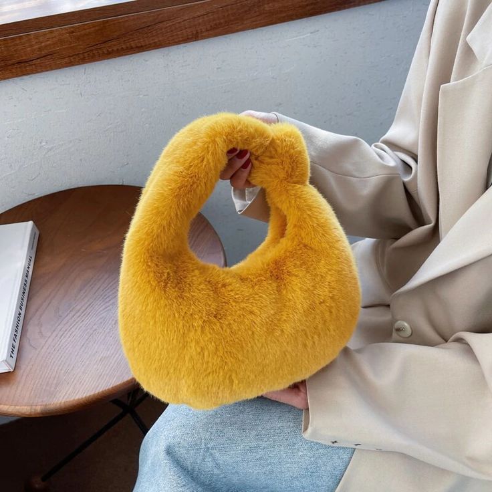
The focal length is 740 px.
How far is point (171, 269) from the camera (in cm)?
66.0
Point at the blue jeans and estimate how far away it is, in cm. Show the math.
Location: (236, 452)
Edge pixels: (142, 448), (350, 454)
Span in the image = √((350 - 142)² + (454 - 448)²) = 208 px
Real span ≈ 23.0 cm
Distance from the camera = focal length × real span / span in the image = 740 × 23.0 / 208 = 81.8 cm
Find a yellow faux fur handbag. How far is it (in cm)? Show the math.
Location: (245, 297)
Edge pixels: (219, 404), (251, 119)
Span in the image = √((251 - 219)² + (404 - 119)²) = 287 px
Real span ≈ 25.8 cm
Distance from the camera = focal length × real span / span in the image = 740 × 25.8 / 287 = 66.5 cm
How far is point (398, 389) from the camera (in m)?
0.789
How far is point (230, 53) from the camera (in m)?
1.190
